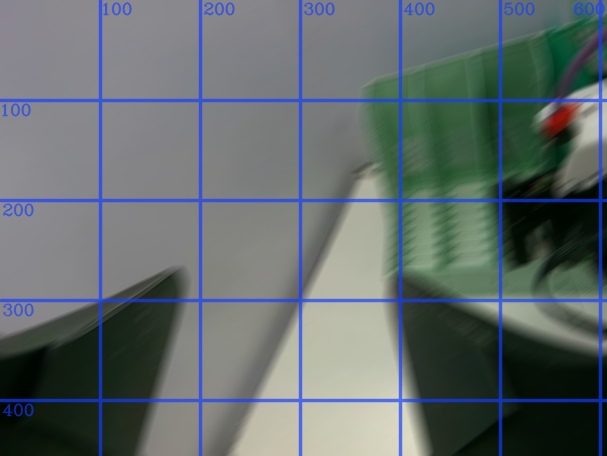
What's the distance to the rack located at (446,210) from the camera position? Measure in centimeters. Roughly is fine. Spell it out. sixty-nine centimetres
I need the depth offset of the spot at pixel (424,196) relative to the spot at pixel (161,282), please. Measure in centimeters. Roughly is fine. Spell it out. sixty centimetres
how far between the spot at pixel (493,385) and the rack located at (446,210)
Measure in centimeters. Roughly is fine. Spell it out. sixty-seven centimetres
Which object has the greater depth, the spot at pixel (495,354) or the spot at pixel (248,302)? the spot at pixel (248,302)
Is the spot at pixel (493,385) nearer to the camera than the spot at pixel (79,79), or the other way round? the spot at pixel (493,385)
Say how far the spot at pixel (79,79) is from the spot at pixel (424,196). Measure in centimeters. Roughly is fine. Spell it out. fifty-nine centimetres
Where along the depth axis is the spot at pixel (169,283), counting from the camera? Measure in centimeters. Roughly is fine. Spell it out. thirteen centimetres
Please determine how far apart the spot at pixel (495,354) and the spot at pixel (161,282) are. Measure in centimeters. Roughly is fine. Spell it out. ten centimetres
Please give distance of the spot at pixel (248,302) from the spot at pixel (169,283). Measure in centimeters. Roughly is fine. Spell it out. fifty-three centimetres
